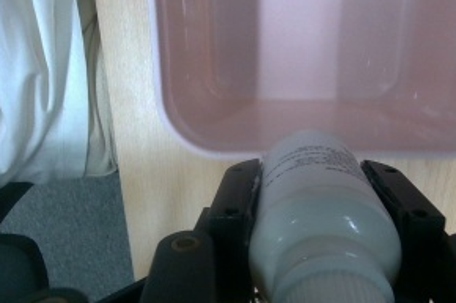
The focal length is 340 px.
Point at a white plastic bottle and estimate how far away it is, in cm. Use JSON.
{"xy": [324, 248], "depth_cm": 6.4}
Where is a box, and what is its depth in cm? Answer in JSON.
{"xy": [409, 68], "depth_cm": 24.9}
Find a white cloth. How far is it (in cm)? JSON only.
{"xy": [16, 104], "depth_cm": 25.6}
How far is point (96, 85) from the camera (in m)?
0.284
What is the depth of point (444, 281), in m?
0.070
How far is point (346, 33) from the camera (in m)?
0.245
